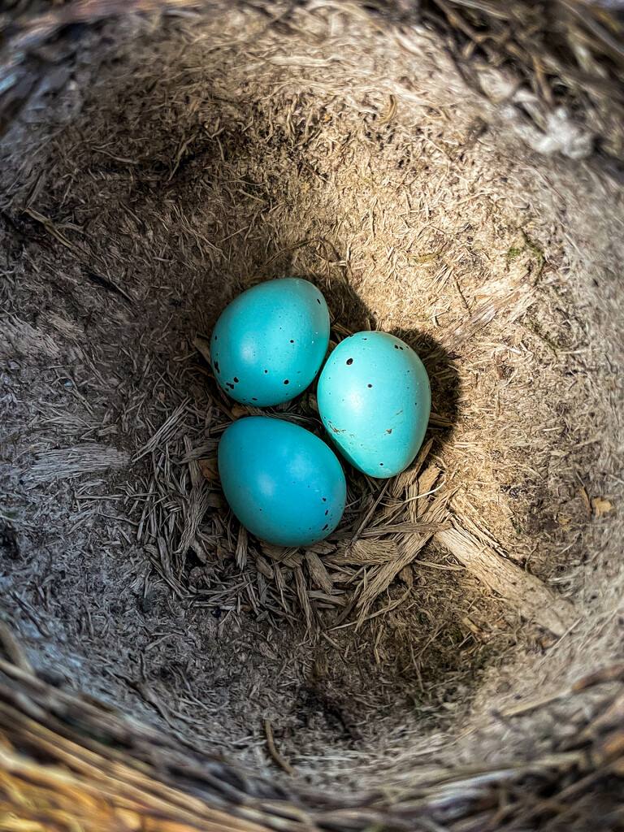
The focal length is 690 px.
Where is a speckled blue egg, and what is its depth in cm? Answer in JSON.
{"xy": [375, 402], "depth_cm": 12.8}
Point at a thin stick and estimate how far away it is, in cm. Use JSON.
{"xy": [275, 751], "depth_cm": 11.0}
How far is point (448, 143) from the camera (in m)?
0.130
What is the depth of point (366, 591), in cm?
13.6
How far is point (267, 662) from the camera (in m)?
0.127
